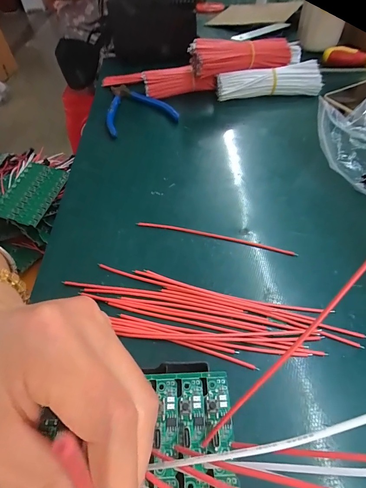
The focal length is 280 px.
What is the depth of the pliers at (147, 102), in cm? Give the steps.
Edge pixels: (106, 114), (179, 114)
Actual size parallel to the image plane ≈ 10.8 cm
Apparent size = 179 − 106 = 73 px
Depth = focal length × actual size / apparent size = 280 × 10.8 / 73 = 41.4 cm
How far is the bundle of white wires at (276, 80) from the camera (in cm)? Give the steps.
Edge pixels: (216, 83), (322, 77)
Actual size parallel to the image plane ≈ 15.3 cm
Apparent size = √((322 − 216)² + (83 − 77)²) = 106 px
Depth = focal length × actual size / apparent size = 280 × 15.3 / 106 = 40.4 cm
